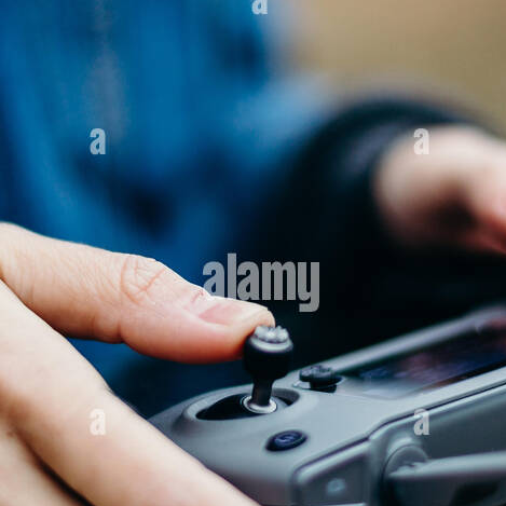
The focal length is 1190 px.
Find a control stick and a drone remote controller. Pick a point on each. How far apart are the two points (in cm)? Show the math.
Control stick: pixel (265, 365), depth ≈ 25.2 cm
Drone remote controller: pixel (484, 421), depth ≈ 26.0 cm
Gap in the image plane ≈ 4.9 cm
Depth gap = 26.0 - 25.2 = 0.8 cm
Distance = √(gap in the image plane² + depth gap²) = √(4.9² + 0.8²) = 5.0 cm
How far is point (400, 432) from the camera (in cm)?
24.6
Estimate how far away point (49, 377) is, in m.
0.22
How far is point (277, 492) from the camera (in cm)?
23.5
